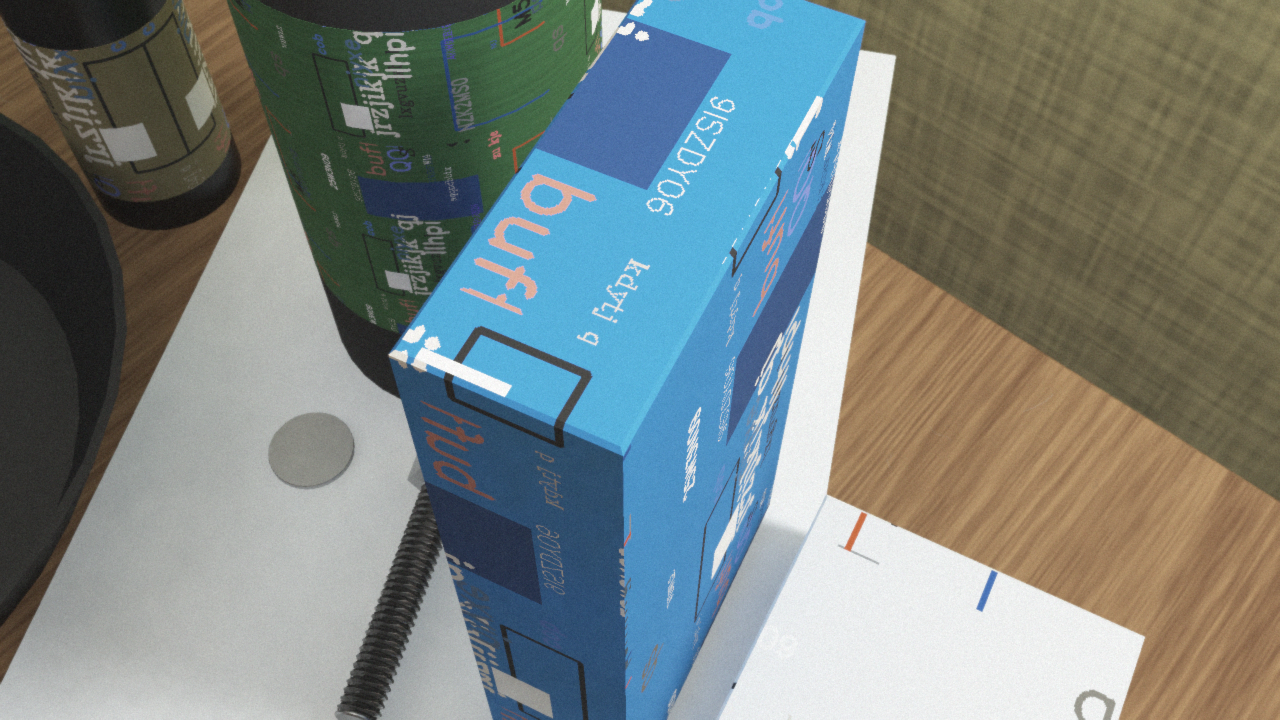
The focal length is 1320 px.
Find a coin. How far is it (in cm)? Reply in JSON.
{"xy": [311, 450], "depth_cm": 39.3}
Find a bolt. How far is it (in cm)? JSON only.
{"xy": [394, 611], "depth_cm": 35.3}
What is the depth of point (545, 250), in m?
0.200
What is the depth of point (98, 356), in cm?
38.3
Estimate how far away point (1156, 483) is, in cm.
39.3
